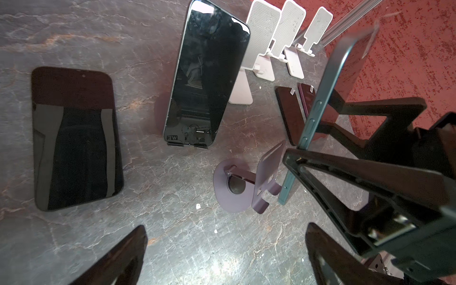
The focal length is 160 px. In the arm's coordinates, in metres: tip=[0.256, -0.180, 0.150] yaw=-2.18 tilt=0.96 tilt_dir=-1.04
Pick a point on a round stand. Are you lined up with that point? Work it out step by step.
Round stand: pixel (235, 203)
Where the gripper would land, going straight down: (169, 220)
Error right in the image: about 0.103 m
Error up in the image: about 0.020 m
Image right, in the arm's axes = (cos(yaw), sin(yaw)) = (cos(-2.18), sin(-2.18)) = (-0.572, -0.820)
Image up, in the arm's axes = (-sin(yaw), cos(yaw)) = (0.820, -0.572)
Move = error right * image right + error up * image up = 0.103 * (-0.572, -0.820) + 0.020 * (0.820, -0.572) = (-0.043, -0.096) m
Goal = tip + move = (0.256, -0.180) + (-0.043, -0.096) = (0.213, -0.276) m
Distance to move = sqrt((-0.043)^2 + (-0.096)^2) = 0.105 m
Lined up (within 0.02 m)? 0.105 >= 0.02, so no
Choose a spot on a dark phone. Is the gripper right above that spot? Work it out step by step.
Dark phone: pixel (76, 149)
Where the gripper would land, going straight down: (169, 220)
Error right in the image: about -0.109 m
Error up in the image: about 0.071 m
Image right, in the arm's axes = (cos(yaw), sin(yaw)) = (cos(-2.18), sin(-2.18)) = (-0.572, -0.820)
Image up, in the arm's axes = (-sin(yaw), cos(yaw)) = (0.820, -0.572)
Move = error right * image right + error up * image up = -0.109 * (-0.572, -0.820) + 0.071 * (0.820, -0.572) = (0.121, 0.049) m
Goal = tip + move = (0.256, -0.180) + (0.121, 0.049) = (0.377, -0.131) m
Distance to move = sqrt(0.121^2 + 0.049^2) = 0.131 m
Lined up (within 0.02 m)? 0.131 >= 0.02, so no
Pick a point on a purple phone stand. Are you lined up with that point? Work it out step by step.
Purple phone stand: pixel (239, 186)
Where the gripper would land, going straight down: (169, 220)
Error right in the image: about 0.109 m
Error up in the image: about 0.045 m
Image right, in the arm's axes = (cos(yaw), sin(yaw)) = (cos(-2.18), sin(-2.18)) = (-0.572, -0.820)
Image up, in the arm's axes = (-sin(yaw), cos(yaw)) = (0.820, -0.572)
Move = error right * image right + error up * image up = 0.109 * (-0.572, -0.820) + 0.045 * (0.820, -0.572) = (-0.025, -0.115) m
Goal = tip + move = (0.256, -0.180) + (-0.025, -0.115) = (0.231, -0.295) m
Distance to move = sqrt((-0.025)^2 + (-0.115)^2) = 0.118 m
Lined up (within 0.02 m)? 0.118 >= 0.02, so no
